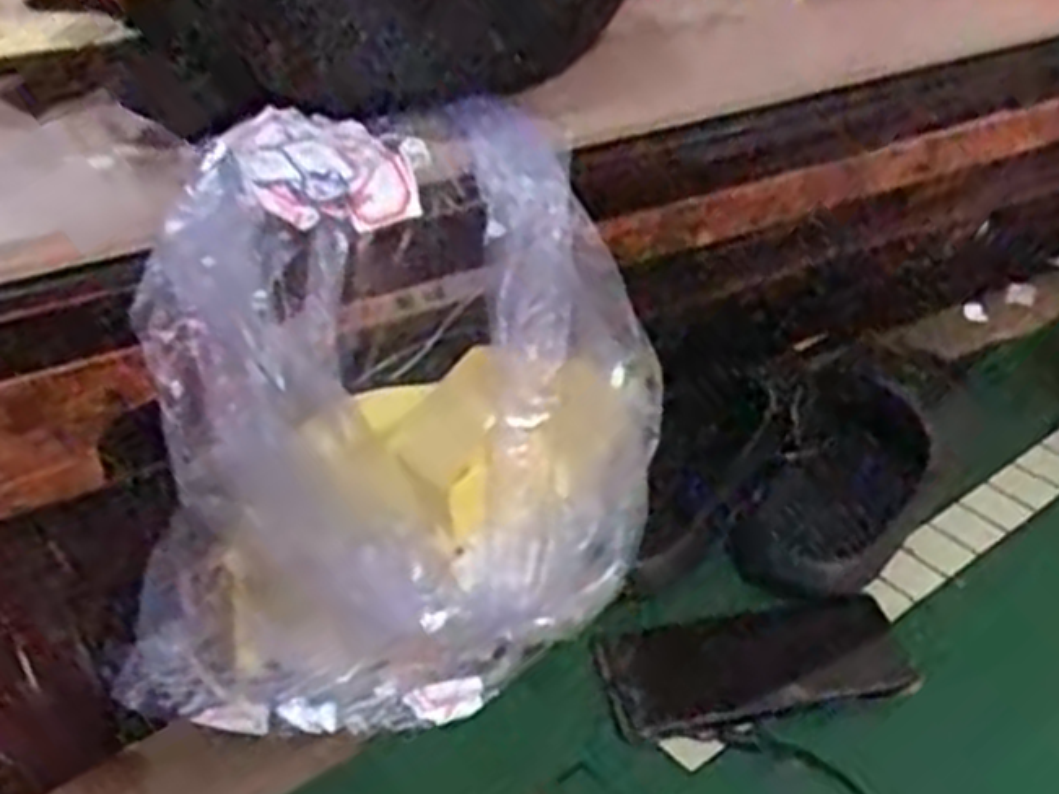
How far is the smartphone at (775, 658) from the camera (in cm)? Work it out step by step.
Edge pixels: (609, 698), (900, 645)
Real size across the line of sight: about 15.7 cm
Size in pixels = sqrt((900 - 609)^2 + (698 - 645)^2) = 296 px
Focal length: about 1270 px
Distance = focal length * real size / size in pixels = 1270 * 15.7 / 296 = 67.4 cm
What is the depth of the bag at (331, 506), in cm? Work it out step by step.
Edge pixels: (351, 120), (351, 735)
Real size across the line of sight: about 28.8 cm
Size in pixels = 735 - 120 = 615 px
Distance = focal length * real size / size in pixels = 1270 * 28.8 / 615 = 59.5 cm
